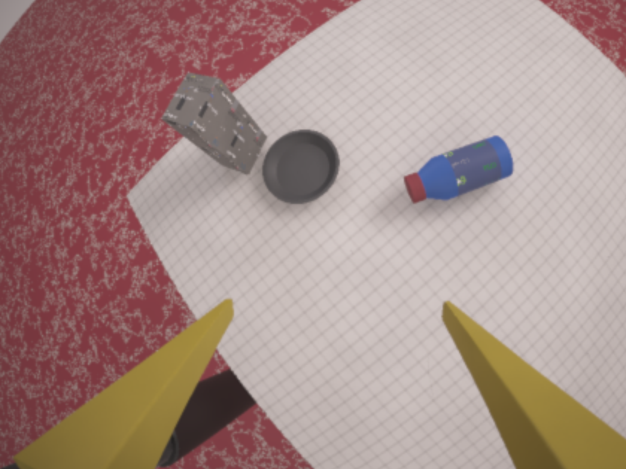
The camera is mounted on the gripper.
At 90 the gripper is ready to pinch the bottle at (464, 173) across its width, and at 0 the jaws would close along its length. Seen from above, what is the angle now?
~20 degrees
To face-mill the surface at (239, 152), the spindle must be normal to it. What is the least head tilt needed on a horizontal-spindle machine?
~0 degrees
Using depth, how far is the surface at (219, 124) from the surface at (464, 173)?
~240 millimeters
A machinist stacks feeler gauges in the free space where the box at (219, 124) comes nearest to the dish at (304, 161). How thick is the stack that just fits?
~16 millimeters
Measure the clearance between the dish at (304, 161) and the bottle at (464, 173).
~70 millimeters
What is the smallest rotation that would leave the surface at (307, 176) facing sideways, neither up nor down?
~90 degrees
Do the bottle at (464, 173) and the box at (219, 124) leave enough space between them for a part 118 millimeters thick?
yep
